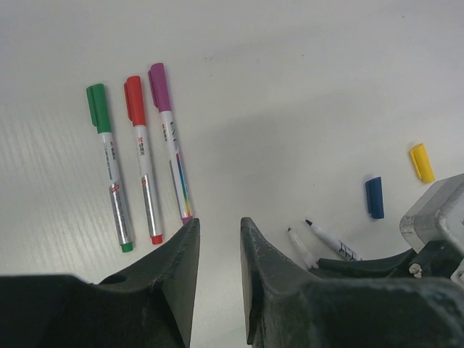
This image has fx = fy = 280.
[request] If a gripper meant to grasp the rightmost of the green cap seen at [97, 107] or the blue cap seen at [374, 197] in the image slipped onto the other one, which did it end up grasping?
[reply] the green cap
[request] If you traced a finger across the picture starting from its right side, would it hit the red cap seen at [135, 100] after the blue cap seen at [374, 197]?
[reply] yes
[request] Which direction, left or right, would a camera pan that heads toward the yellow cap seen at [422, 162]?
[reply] right
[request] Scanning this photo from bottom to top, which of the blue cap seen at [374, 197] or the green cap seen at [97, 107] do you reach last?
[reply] the green cap
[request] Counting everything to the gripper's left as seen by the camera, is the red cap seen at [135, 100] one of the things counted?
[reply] yes
